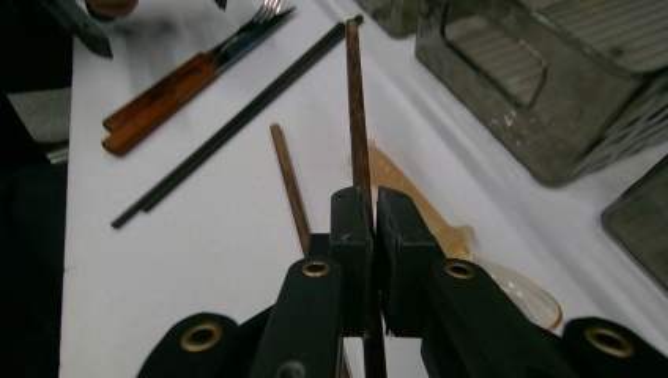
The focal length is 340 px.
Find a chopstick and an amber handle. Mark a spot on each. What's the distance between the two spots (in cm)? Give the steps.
Chopstick: pixel (330, 40), depth ≈ 28.6 cm
Amber handle: pixel (137, 118), depth ≈ 24.1 cm
Offset across the image ≈ 15.5 cm
Depth offset = 28.6 − 24.1 = 4.5 cm
Straight-line distance = √(offset across the image² + depth offset²) = √(15.5² + 4.5²) = 16.1 cm
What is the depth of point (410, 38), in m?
0.283
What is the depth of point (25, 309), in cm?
25.2
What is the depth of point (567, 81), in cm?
15.3
